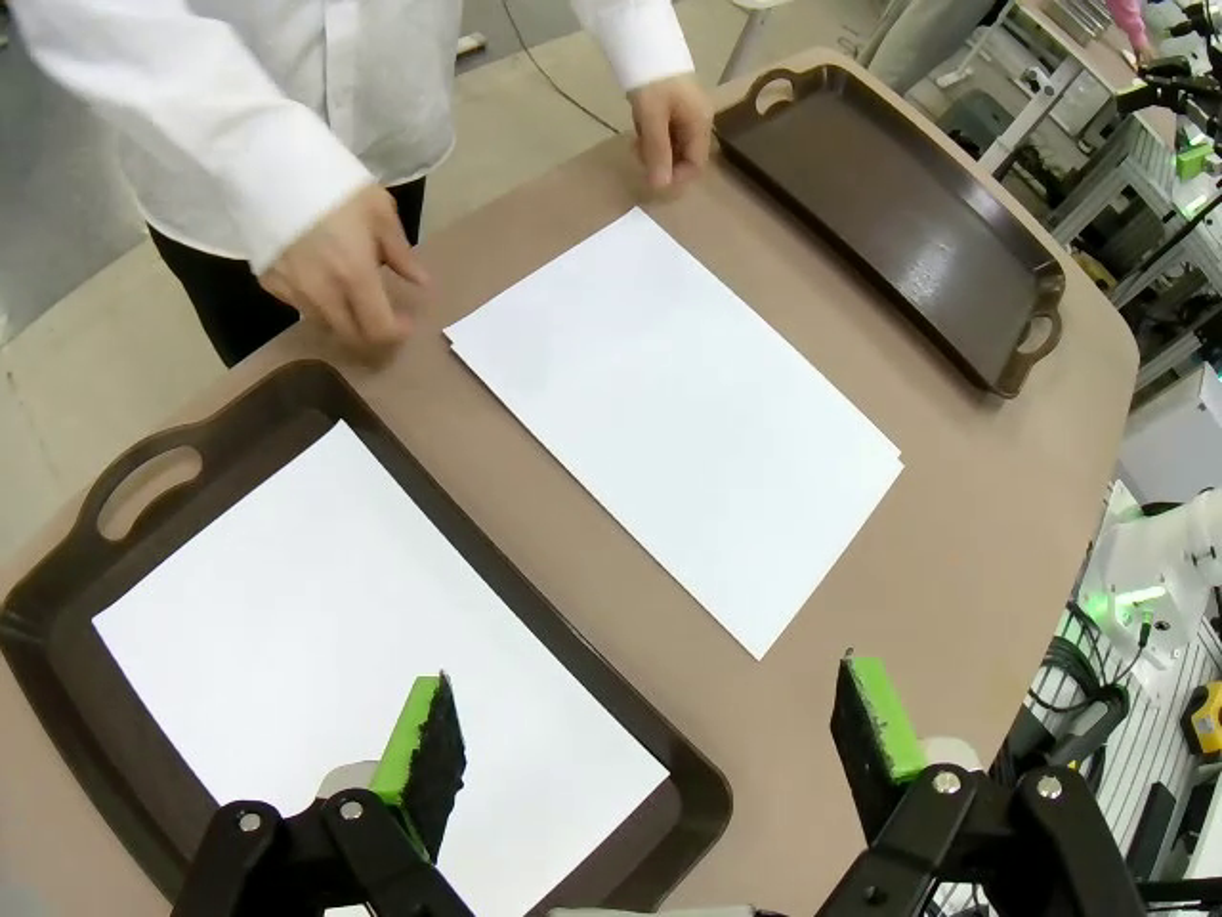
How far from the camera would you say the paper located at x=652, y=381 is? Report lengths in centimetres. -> 49.6 cm
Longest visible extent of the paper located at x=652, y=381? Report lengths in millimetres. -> 307 mm
